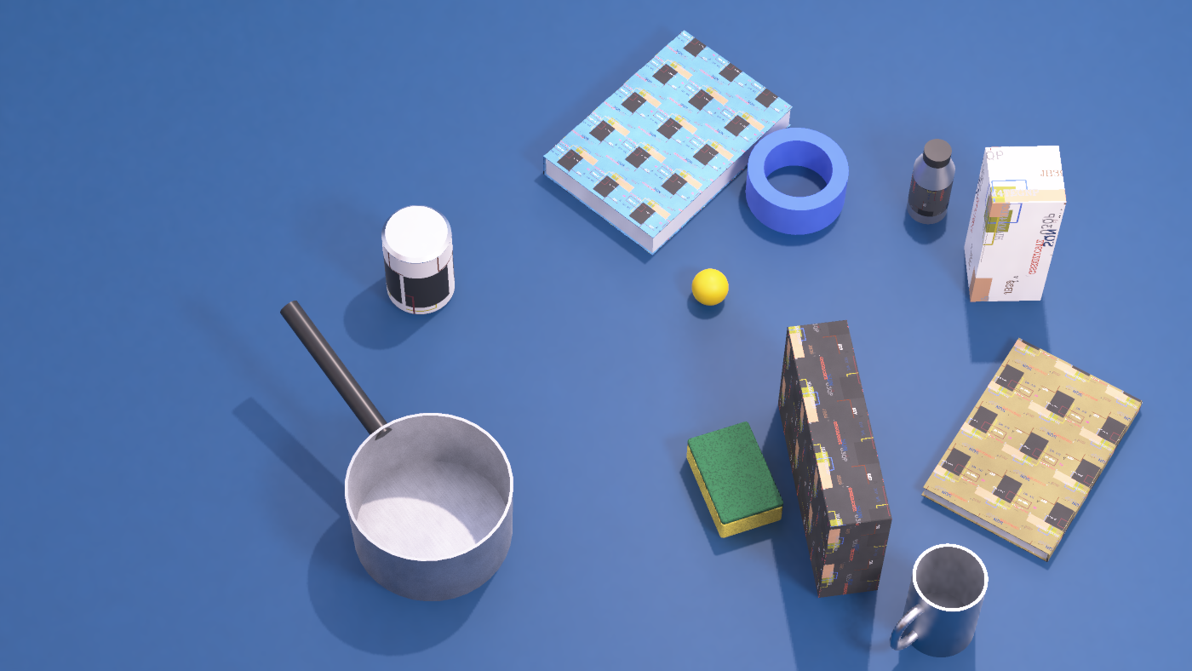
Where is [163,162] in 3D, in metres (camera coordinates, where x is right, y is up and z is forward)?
(-0.485, 0.194, 3.178)

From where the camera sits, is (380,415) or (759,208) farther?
(759,208)

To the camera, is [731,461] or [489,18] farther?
[489,18]

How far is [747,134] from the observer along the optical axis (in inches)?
124.43

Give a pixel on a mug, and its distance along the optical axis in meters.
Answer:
(942,602), 2.893 meters

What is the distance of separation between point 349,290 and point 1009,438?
72.9 centimetres

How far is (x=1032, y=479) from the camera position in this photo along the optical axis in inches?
116.29

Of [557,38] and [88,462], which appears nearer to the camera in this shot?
[88,462]

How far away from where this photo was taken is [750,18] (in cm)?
329.1

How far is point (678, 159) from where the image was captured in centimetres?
314.2

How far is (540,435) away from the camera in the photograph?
9.833ft

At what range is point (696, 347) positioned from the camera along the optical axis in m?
3.056

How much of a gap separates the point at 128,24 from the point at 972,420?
1.079 meters

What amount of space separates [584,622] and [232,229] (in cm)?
61.6

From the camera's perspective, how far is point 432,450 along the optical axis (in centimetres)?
295.8

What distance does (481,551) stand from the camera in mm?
2838

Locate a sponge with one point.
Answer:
(734, 479)

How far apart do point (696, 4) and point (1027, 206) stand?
554mm

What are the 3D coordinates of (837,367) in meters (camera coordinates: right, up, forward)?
(0.243, -0.032, 2.861)
